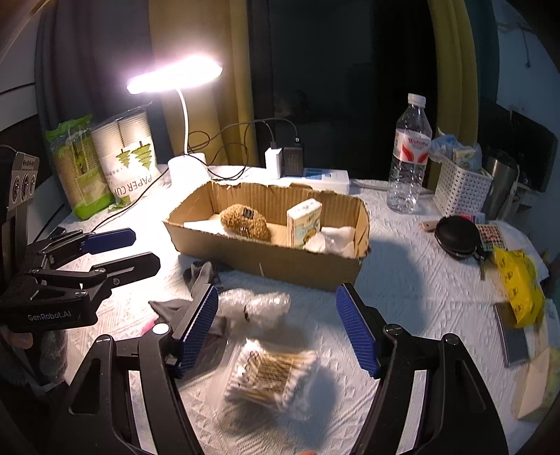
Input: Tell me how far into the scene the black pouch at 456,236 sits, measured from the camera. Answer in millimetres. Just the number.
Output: 250
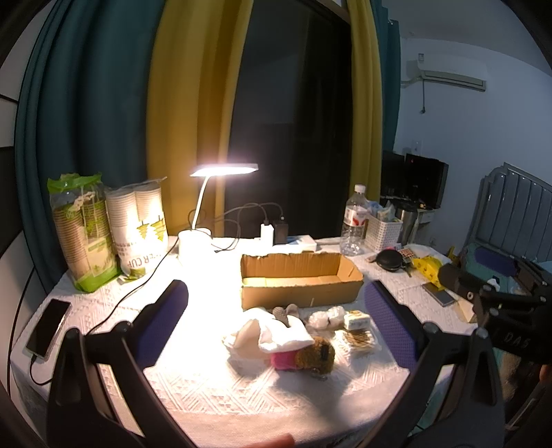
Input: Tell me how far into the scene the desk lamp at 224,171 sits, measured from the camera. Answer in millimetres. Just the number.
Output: 406
